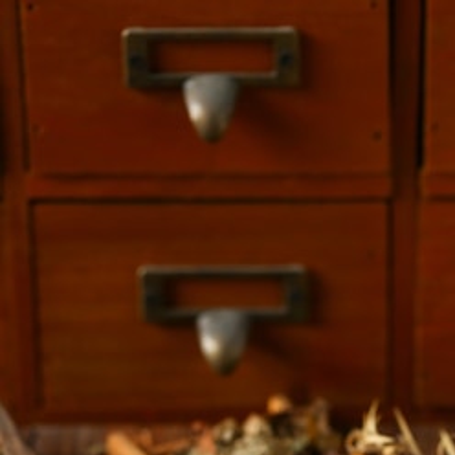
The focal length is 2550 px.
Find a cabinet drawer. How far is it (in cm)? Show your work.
Position in the image: (167, 353)
Endpoints: (39, 312), (384, 298)
Span in the image = √((384 − 39)² + (312 − 298)²) = 345 px
Actual span ≈ 14.4 cm
Distance from the camera = focal length × actual span ÷ span in the image = 2550 × 14.4 ÷ 345 = 106.4 cm
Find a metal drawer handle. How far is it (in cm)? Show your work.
Position in the image: (211, 85)
Endpoints: (123, 70), (299, 70)
Span in the image = 299 − 123 = 176 px
Actual span ≈ 6.9 cm
Distance from the camera = focal length × actual span ÷ span in the image = 2550 × 6.9 ÷ 176 = 100.0 cm
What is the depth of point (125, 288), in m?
1.054
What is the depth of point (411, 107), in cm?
103.5
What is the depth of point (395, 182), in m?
1.045
